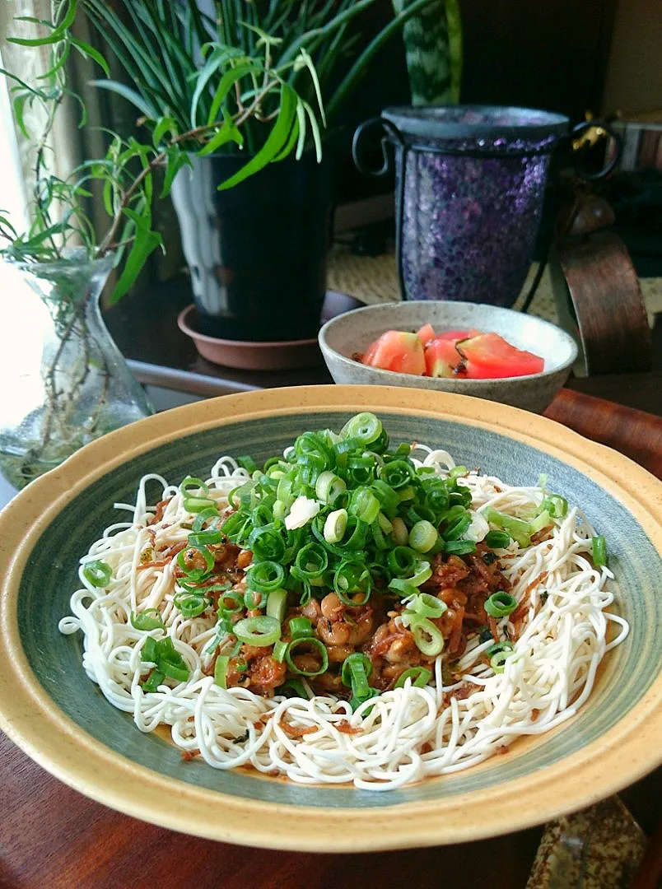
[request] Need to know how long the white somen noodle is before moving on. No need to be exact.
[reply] 230 mm
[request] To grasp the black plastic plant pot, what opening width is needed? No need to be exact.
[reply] 113 mm
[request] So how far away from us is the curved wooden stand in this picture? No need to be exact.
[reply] 704 mm
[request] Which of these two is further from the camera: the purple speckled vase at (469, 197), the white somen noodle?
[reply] the purple speckled vase
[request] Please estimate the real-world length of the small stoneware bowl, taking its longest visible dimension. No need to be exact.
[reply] 141 mm
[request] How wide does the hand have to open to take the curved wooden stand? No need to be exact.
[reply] 53 mm
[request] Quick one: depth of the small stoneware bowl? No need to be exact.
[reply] 666 mm
